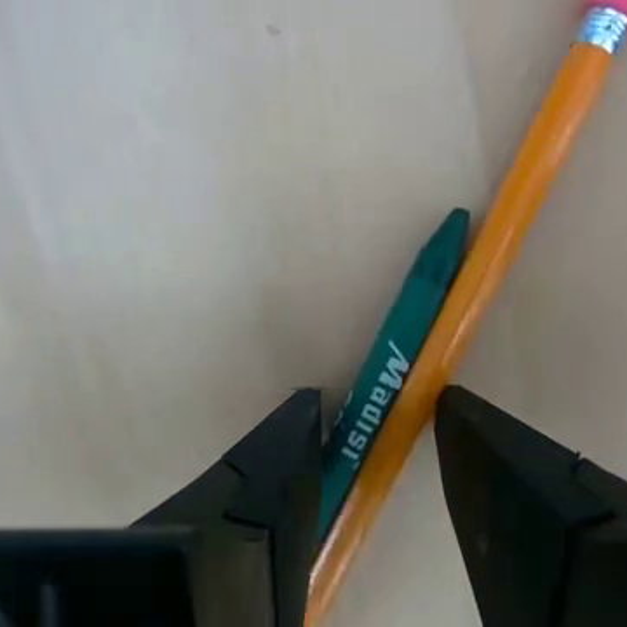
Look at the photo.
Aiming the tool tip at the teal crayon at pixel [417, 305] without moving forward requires 0.007 m right and 0.021 m up.
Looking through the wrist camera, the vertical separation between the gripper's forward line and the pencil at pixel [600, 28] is 0.070 m up.
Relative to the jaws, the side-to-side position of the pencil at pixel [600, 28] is 0.038 m right.
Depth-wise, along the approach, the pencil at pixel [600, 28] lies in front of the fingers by 0.013 m.
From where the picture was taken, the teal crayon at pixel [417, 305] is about 0.106 m away.
